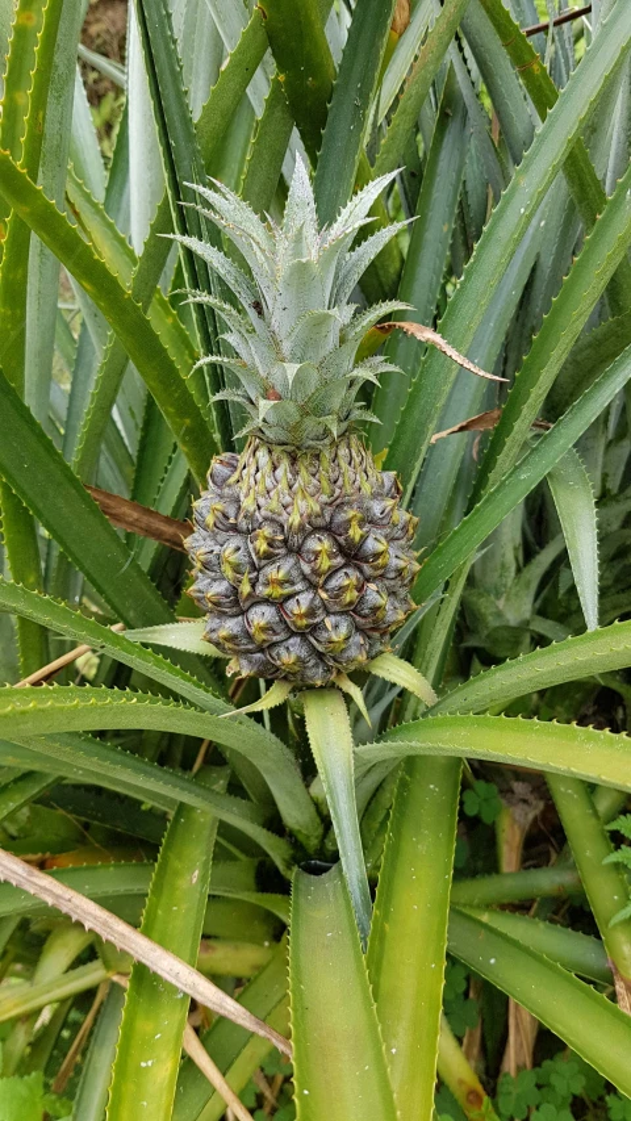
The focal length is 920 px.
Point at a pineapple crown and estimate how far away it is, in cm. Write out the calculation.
Location: (296, 310)
Edge pixels: (296, 160), (306, 447)
Span in the image = sqrt((306 - 296)**2 + (447 - 160)**2) = 287 px
Physical span ~ 14.7 cm
Depth = focal length * physical span / span in the image = 920 * 14.7 / 287 = 47.1 cm
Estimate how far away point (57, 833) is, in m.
0.69
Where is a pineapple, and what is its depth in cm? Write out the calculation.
Location: (301, 452)
Edge pixels: (297, 164), (305, 685)
Span in the image = sqrt((305 - 297)**2 + (685 - 164)**2) = 521 px
Physical span ~ 27.7 cm
Depth = focal length * physical span / span in the image = 920 * 27.7 / 521 = 48.9 cm
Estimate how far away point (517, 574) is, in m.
0.73
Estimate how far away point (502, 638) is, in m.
0.72
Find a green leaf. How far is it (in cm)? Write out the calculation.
Location: (426, 250)
Edge pixels: (383, 447), (454, 76)
Span in the image = sqrt((454 - 383)**2 + (447 - 76)**2) = 378 px
Physical span ~ 25.4 cm
Depth = focal length * physical span / span in the image = 920 * 25.4 / 378 = 61.8 cm
